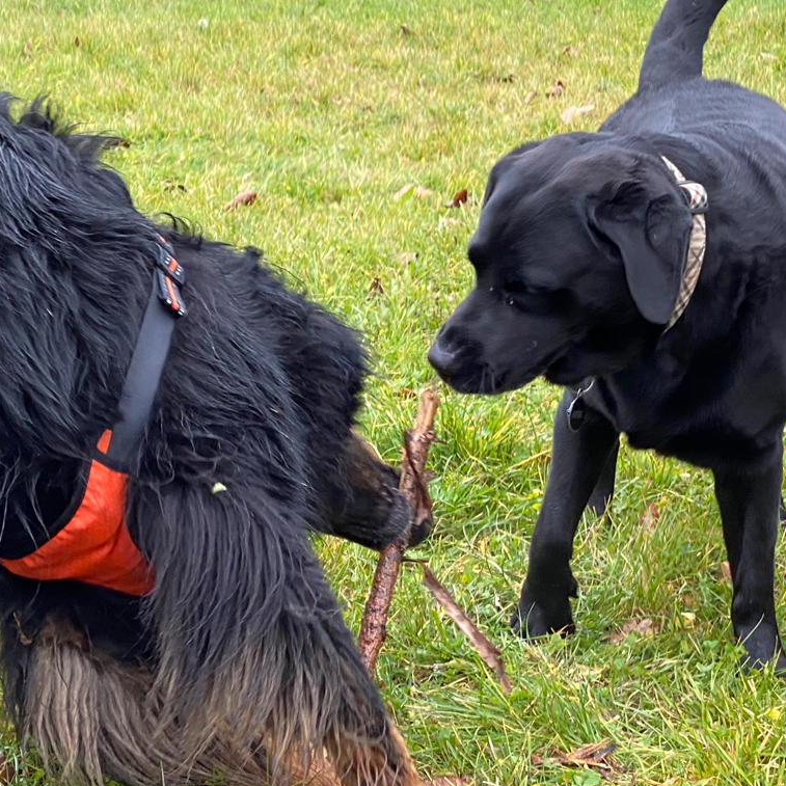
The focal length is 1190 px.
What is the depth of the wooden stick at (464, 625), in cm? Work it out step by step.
Opposite edges: (413, 558), (511, 688)
Actual size ~ 37.1 cm
Size in the image = sqrt((511 - 413)**2 + (688 - 558)**2) = 163 px
Depth = focal length * actual size / size in the image = 1190 * 37.1 / 163 = 270.9 cm
